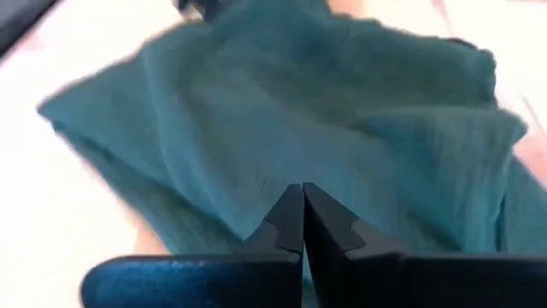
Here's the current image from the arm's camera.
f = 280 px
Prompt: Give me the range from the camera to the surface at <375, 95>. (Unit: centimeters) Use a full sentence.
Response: The camera is separated from the surface at <375, 95> by 22.2 cm.

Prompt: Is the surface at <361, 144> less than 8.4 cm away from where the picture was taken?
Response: No.

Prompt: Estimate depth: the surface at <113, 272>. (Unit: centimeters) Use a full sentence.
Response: The surface at <113, 272> appears at a camera distance of 3.4 cm.

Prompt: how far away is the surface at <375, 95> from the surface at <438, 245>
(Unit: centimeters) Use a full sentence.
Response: The actual distance between the surface at <438, 245> and the surface at <375, 95> is close to 12.1 cm.

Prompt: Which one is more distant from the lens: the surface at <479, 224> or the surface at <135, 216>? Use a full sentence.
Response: Out of the surface at <479, 224> and the surface at <135, 216>, the one further from the camera is the surface at <135, 216>.

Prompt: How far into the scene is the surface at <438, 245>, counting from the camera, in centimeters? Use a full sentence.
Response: Seen from the camera, the surface at <438, 245> lies at a depth of 15.3 cm.

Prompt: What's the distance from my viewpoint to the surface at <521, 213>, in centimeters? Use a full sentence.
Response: In this image, the depth of the surface at <521, 213> is roughly 16.3 cm.

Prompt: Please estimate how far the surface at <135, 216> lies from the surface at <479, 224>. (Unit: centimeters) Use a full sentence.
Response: In the real scene, the surface at <135, 216> and the surface at <479, 224> are separated by 20.9 cm, point to point.

